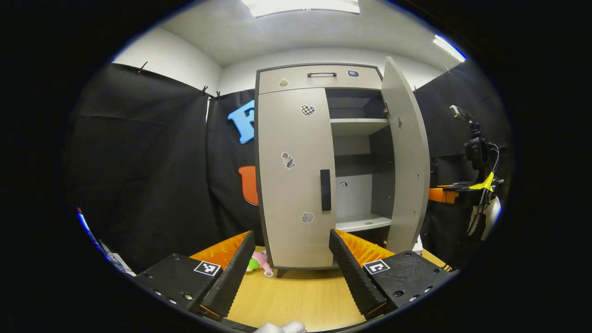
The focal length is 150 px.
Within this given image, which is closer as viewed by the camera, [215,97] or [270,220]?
[270,220]

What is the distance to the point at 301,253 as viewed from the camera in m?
0.49

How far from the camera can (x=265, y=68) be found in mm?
484

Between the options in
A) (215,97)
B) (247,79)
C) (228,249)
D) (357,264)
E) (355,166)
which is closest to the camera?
(357,264)

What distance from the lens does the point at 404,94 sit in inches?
11.24

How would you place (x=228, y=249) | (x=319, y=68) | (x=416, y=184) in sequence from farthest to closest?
1. (x=319, y=68)
2. (x=416, y=184)
3. (x=228, y=249)

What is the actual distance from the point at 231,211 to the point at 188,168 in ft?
1.54

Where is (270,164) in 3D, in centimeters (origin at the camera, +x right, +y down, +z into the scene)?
(-7.6, -1.7, 48.0)

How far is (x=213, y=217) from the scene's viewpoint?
0.94m

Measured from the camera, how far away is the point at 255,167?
1.595ft

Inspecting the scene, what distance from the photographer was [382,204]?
0.56 meters

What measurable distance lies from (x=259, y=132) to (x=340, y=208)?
0.58 meters

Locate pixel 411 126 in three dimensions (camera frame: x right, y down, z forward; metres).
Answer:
(0.332, -0.140, 0.304)

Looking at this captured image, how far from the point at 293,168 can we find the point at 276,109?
240 millimetres

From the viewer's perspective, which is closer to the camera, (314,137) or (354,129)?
(314,137)

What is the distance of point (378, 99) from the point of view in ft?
1.54

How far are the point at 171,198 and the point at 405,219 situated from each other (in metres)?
1.13

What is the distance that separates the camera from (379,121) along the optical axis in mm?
443

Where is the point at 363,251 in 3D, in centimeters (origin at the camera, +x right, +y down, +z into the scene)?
(5.5, 7.3, 9.0)

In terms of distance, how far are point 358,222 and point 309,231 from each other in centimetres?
23.1

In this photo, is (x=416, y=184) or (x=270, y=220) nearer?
(x=416, y=184)

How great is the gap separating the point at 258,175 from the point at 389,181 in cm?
50.4

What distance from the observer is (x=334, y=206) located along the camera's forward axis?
462 millimetres
